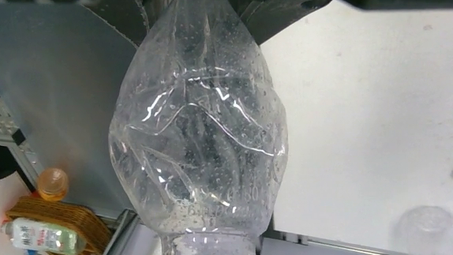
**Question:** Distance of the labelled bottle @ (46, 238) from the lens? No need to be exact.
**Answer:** Roughly 83 centimeters

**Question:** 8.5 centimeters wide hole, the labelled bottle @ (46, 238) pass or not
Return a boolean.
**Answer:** True

